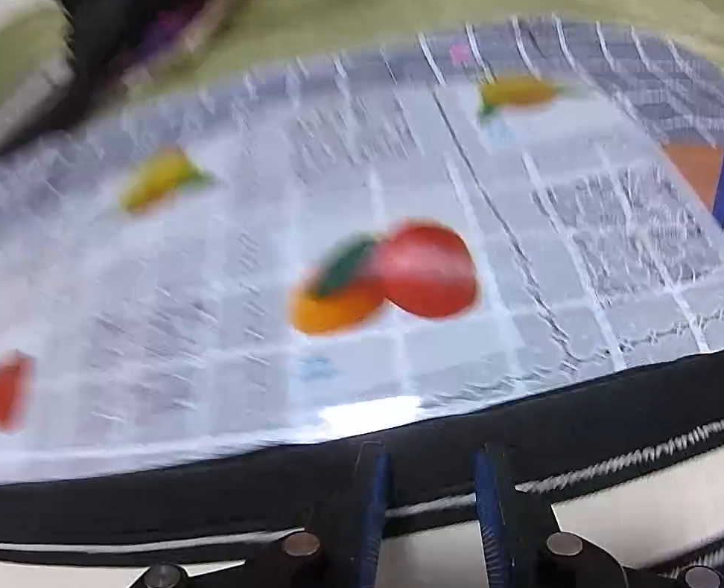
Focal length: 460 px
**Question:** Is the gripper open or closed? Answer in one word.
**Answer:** Open

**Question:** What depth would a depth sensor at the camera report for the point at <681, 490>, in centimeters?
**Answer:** Roughly 10.1 cm.

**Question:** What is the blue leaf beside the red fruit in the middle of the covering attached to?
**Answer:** The leaf is dark green, not blue, and it lies between the red fruit and an orange one.

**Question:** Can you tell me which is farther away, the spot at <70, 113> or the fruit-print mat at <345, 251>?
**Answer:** The more distant is the spot at <70, 113>.

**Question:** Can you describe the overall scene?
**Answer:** A pale, shiny covering with a grid pattern and colorful fruit pictures fills most of the blurry view. A black band with white lines runs along its near edge, and two gripper fingers reach in from the bottom. A dark, unclear object is at the top left.

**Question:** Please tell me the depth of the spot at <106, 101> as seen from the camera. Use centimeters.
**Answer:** Close to 46.8 cm.

